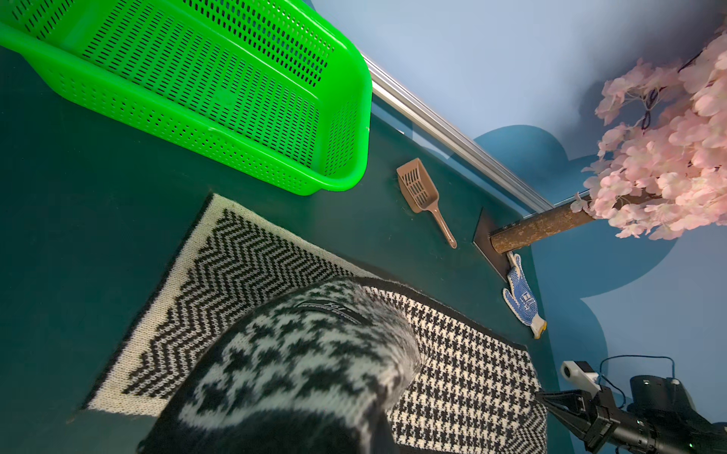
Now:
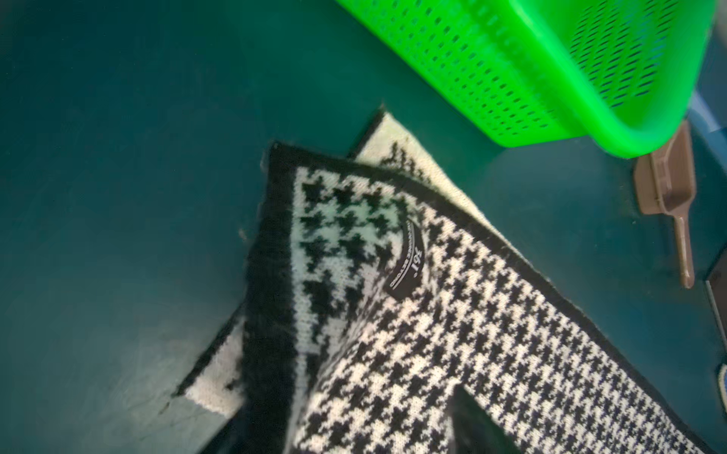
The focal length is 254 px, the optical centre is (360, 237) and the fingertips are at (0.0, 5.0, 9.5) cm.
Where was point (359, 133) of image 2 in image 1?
[200, 209]
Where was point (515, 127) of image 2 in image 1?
[296, 186]
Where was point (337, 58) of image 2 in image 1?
[173, 169]
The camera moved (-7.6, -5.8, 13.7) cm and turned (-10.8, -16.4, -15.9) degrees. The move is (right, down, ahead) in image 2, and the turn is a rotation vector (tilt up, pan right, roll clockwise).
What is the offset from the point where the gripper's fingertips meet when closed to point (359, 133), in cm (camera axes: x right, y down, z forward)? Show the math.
Same point in image 1: (200, 209)
Lens distortion: small
With the camera's turn undone = (200, 209) rotated by (10.8, 16.4, 15.9) degrees = (301, 135)
Shift in x = 301 - 359 = -58 px
Pixels from centre = 301 - 360 = -59 px
Depth = (focal length * move right - pixels from centre * move ahead) / shift = (254 * (-7.6) - (-59) * 13.7) / (-58) = (-1930.4 - (-808.3)) / (-58) = -1122.1 / (-58) = 19.3 cm
Right of the camera ≈ -0.1 cm
Down from the camera ≈ -7.4 cm
From the fingertips = (right, down, depth) - fingertips = (-0.1, -7.4, 19.3) - (0.0, 5.0, 9.5) = (-0.1, -12.4, 9.8) cm
Would the fingertips close on that exact spot? no
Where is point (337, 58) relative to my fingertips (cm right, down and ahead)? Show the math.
Same point in image 1: (173, 169)
Lens distortion: small
With the camera's turn undone = (173, 169) rotated by (10.8, 16.4, 15.9) degrees = (286, 91)
Shift in x = 286 - 337 = -51 px
Pixels from centre = 286 - 360 = -74 px
Depth = (focal length * move right - pixels from centre * move ahead) / shift = (254 * (-7.6) - (-74) * 13.7) / (-51) = (-1930.4 - (-1013.8)) / (-51) = -916.6 / (-51) = 18.0 cm
Right of the camera ≈ -1.6 cm
Down from the camera ≈ -11.9 cm
From the fingertips = (right, down, depth) - fingertips = (-1.6, -11.9, 18.0) - (0.0, 5.0, 9.5) = (-1.6, -16.9, 8.5) cm
Would the fingertips close on that exact spot? no
